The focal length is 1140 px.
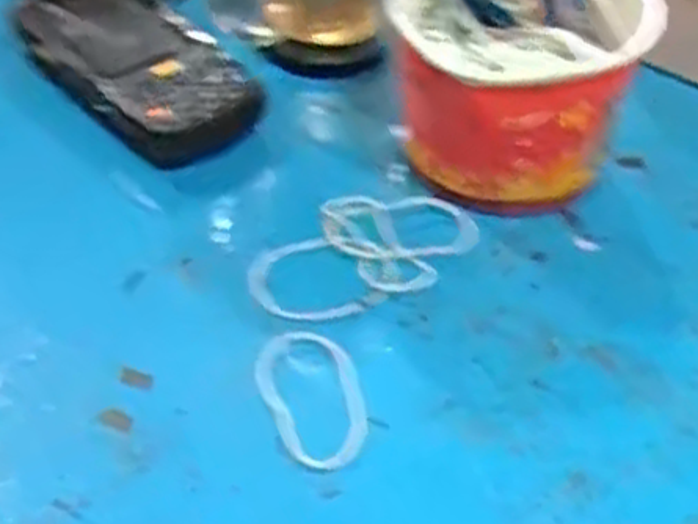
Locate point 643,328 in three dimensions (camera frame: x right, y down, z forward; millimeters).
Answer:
(126, 28, 486)

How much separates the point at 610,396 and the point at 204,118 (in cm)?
23.0

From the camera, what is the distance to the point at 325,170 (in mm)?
583

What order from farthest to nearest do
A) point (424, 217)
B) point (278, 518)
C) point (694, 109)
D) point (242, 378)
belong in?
point (694, 109)
point (424, 217)
point (242, 378)
point (278, 518)

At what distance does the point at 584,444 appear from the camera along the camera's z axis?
44.0 cm

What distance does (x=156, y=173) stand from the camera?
1.739 feet

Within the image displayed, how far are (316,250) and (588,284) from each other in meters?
0.121

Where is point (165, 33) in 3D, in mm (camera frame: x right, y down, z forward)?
(-94, -117, 588)

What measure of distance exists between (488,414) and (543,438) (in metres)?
0.023

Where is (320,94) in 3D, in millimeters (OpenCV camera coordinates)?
(-15, -89, 607)

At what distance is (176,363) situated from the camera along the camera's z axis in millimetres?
456

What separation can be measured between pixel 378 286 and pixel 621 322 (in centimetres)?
10.5

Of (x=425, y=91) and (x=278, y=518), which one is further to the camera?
(x=425, y=91)

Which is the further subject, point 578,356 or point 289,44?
point 289,44

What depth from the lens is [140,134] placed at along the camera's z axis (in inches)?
21.26

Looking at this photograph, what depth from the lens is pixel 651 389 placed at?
1.522 ft

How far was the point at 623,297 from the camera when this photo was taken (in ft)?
1.634

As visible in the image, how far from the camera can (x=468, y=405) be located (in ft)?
1.468

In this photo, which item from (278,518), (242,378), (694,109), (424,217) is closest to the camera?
(278,518)

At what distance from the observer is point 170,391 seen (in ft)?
1.467

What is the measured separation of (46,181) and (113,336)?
0.346ft

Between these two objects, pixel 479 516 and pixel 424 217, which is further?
pixel 424 217

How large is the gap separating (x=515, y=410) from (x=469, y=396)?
1.9 cm
